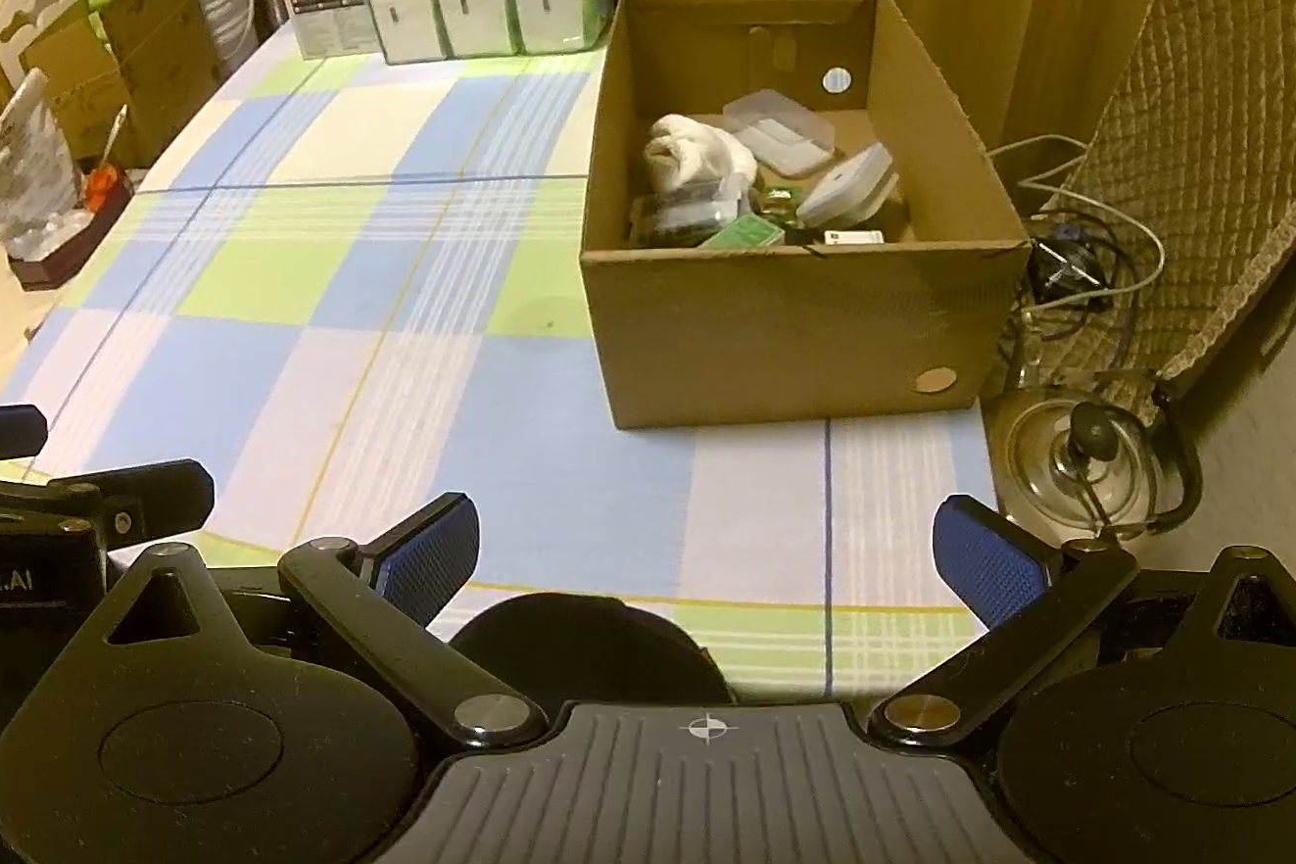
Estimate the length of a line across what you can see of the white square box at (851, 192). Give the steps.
True size ≈ 7.5 cm
Edge pixels: (815, 229), (890, 155)
Size in pixels = √((890 − 815)² + (229 − 155)²) = 105 px
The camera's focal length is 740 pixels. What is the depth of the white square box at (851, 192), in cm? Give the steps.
Depth = focal length × true size ÷ size in pixels = 740 × 7.5 ÷ 105 = 52.9 cm
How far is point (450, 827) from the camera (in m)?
0.04
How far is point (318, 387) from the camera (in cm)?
44.9
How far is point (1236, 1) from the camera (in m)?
0.61
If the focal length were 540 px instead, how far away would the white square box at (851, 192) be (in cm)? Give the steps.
Depth = focal length × true size ÷ size in pixels = 540 × 7.5 ÷ 105 = 38.6 cm
